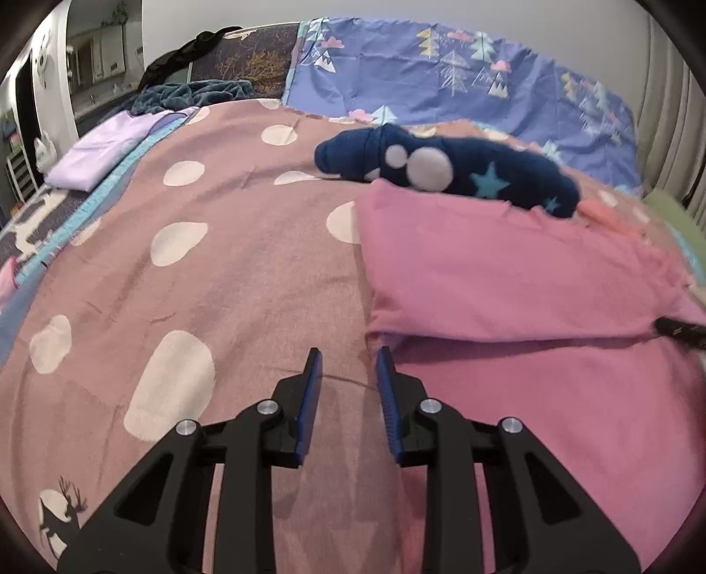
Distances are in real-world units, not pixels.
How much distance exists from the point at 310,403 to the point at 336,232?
153 mm

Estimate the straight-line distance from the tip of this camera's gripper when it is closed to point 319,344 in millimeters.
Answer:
23

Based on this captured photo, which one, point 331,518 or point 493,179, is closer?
point 331,518

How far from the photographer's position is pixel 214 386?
126mm

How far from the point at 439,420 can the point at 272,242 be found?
181mm

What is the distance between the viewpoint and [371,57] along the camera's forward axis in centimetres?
66.6

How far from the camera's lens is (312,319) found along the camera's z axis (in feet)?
0.518

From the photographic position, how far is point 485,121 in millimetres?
692

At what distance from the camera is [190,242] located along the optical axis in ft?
0.758

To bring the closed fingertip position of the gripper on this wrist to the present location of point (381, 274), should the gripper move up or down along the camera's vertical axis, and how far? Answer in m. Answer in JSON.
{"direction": "up", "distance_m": 0.042}

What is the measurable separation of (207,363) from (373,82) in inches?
36.19

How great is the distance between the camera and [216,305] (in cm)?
16.4

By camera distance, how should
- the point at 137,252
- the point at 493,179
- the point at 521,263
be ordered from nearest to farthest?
the point at 521,263
the point at 137,252
the point at 493,179

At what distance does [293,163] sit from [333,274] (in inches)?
11.00

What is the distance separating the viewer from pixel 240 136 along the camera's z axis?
1.352 feet

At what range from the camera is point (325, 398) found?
0.125 m

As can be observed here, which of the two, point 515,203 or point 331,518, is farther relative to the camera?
point 515,203

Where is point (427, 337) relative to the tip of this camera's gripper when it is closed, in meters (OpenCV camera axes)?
(0.042, -0.007, 0.012)

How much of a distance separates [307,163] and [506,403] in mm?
393

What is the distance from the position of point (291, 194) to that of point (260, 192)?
2.15 inches

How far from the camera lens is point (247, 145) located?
0.405 metres

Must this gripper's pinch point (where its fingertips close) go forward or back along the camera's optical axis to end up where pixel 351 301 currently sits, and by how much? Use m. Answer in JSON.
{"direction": "forward", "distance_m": 0.036}

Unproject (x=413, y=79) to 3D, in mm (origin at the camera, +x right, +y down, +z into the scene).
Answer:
(204, -675, 678)

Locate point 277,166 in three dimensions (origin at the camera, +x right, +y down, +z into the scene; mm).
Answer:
(-110, -180, 368)

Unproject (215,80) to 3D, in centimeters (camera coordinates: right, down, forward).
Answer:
(-47.8, -72.6, 65.8)

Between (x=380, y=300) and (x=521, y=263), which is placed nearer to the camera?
(x=380, y=300)

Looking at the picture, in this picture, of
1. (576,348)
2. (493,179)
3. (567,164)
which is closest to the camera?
(576,348)
